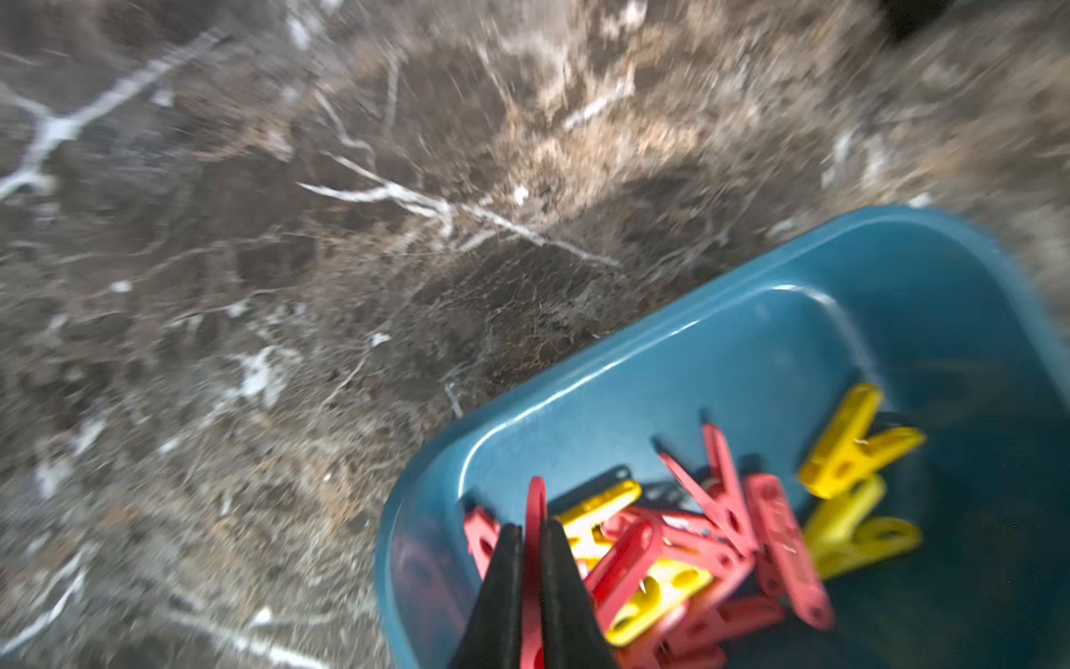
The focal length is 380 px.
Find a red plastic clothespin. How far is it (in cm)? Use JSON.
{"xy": [741, 616], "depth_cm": 17.6}
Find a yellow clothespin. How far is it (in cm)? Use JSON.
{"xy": [849, 544], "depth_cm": 17.5}
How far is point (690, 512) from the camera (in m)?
0.187
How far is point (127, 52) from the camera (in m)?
0.198
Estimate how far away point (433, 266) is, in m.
0.195
